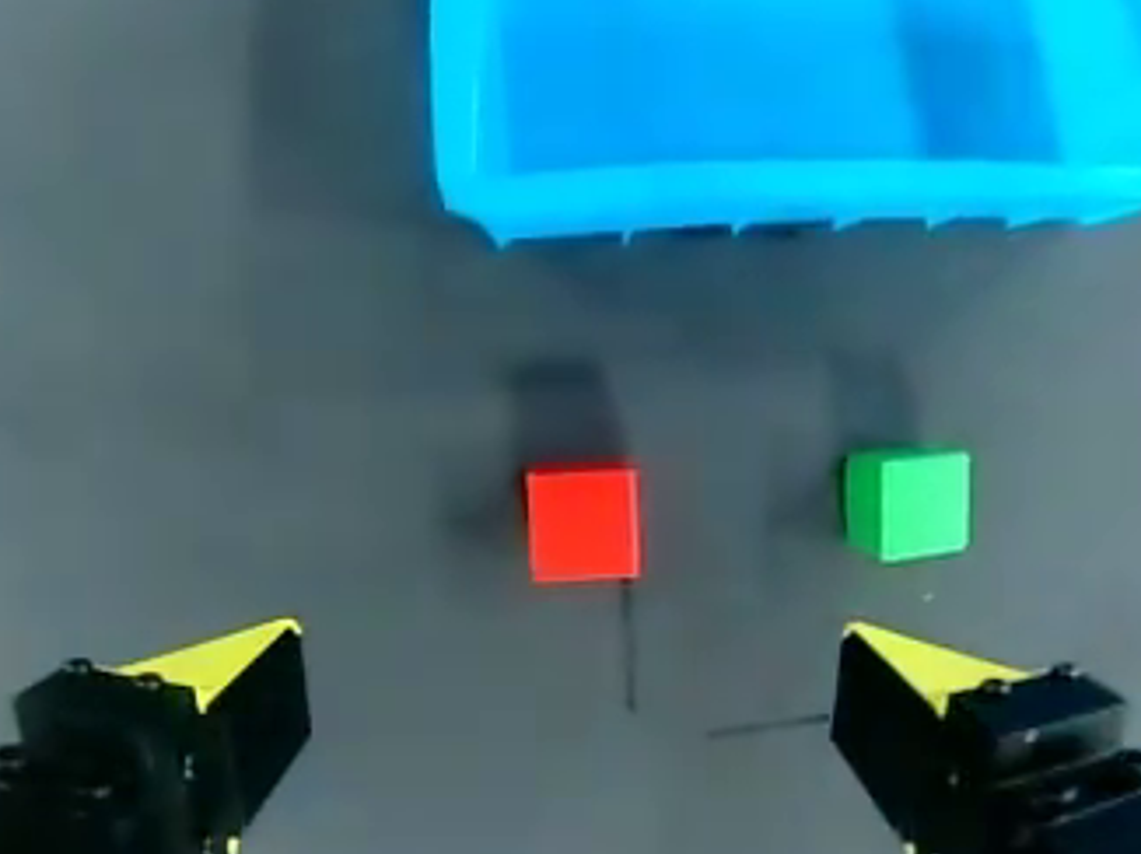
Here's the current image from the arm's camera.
### A person facing toward the camera: which side of the red cube near [579, 505] is the green cube near [904, 491] on for them, right or left?
left

### If the image is given a quarter turn counterclockwise, would the red cube near [579, 505] end up above or below the green cube near [904, 491]?
below

